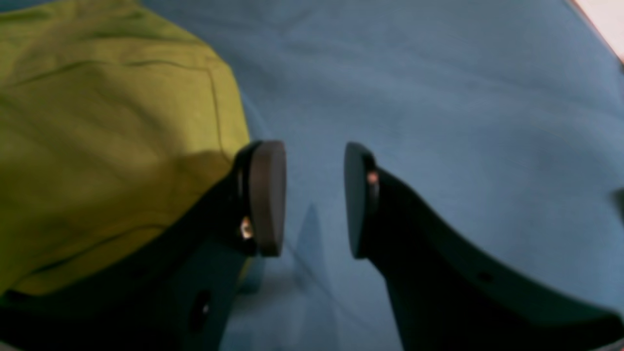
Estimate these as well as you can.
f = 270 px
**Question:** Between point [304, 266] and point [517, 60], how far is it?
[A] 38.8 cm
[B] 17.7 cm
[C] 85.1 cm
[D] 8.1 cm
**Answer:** B

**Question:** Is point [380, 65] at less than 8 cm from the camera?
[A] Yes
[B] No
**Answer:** B

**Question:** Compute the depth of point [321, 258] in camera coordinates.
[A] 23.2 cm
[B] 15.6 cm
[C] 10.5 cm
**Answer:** B

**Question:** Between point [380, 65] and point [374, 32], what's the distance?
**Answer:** 2.1 cm

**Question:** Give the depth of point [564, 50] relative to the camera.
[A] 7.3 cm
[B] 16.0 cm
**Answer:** B

